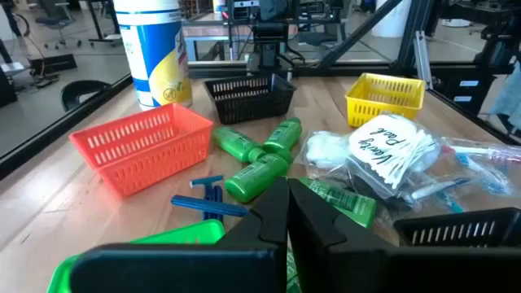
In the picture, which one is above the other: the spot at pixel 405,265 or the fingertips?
the fingertips
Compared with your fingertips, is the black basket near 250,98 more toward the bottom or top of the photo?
top
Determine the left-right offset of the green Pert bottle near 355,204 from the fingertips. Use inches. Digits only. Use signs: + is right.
+3.2
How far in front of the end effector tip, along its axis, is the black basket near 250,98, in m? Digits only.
0.365
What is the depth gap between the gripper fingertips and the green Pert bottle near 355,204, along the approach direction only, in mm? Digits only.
131
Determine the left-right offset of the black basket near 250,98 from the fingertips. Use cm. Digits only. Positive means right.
-3.3
